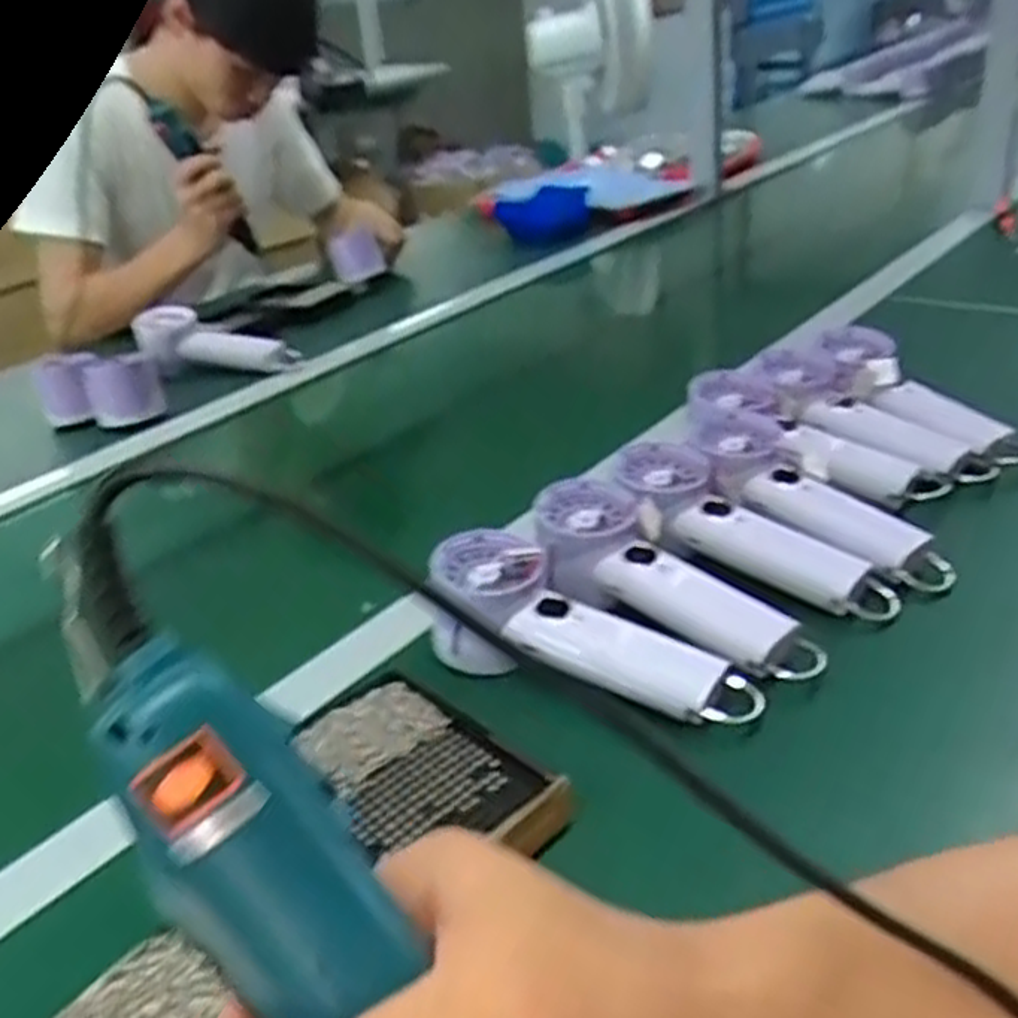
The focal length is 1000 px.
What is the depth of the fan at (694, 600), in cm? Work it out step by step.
Edge pixels: (547, 486), (805, 681)
Physical size ≈ 19.2 cm
Size in the image = √((805 - 547)² + (681 - 486)²) = 323 px
Distance from the camera = focal length · physical size / size in the image = 1000 · 19.2 / 323 = 59.4 cm
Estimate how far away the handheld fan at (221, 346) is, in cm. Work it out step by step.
Edge pixels: (137, 347), (300, 353)
Physical size ≈ 18.3 cm
Size in the image = √((300 - 137)² + (353 - 347)²) = 163 px
Distance from the camera = focal length · physical size / size in the image = 1000 · 18.3 / 163 = 112.3 cm
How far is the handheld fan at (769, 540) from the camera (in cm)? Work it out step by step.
Edge pixels: (622, 448), (887, 624)
Physical size ≈ 20.0 cm
Size in the image = √((887 - 622)² + (624 - 448)²) = 318 px
Distance from the camera = focal length · physical size / size in the image = 1000 · 20.0 / 318 = 62.9 cm
